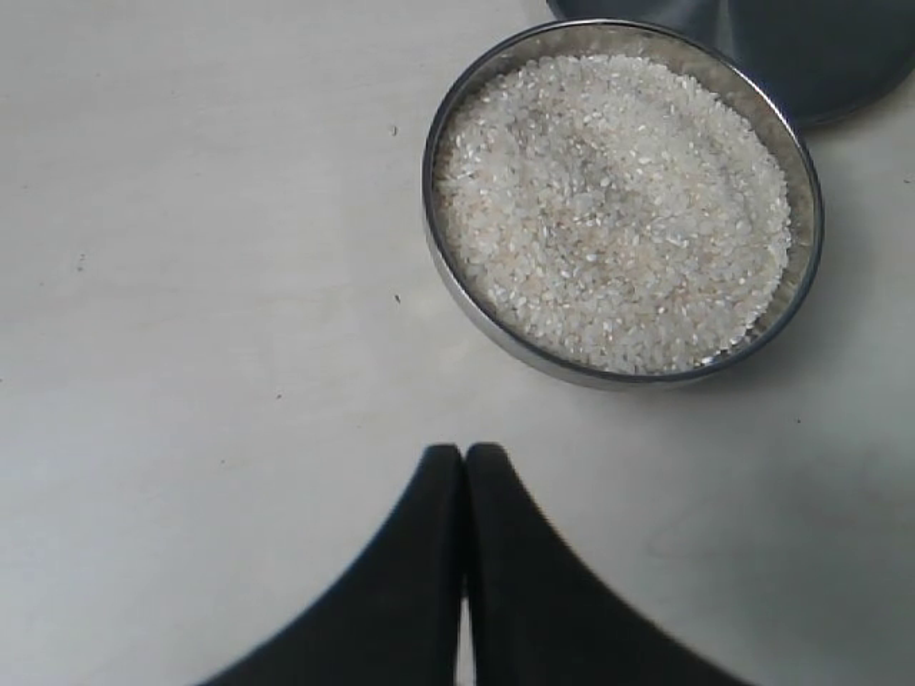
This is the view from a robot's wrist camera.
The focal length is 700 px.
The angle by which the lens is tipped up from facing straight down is 17°.
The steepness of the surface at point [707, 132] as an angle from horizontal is 5°.
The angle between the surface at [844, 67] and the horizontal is 6°.
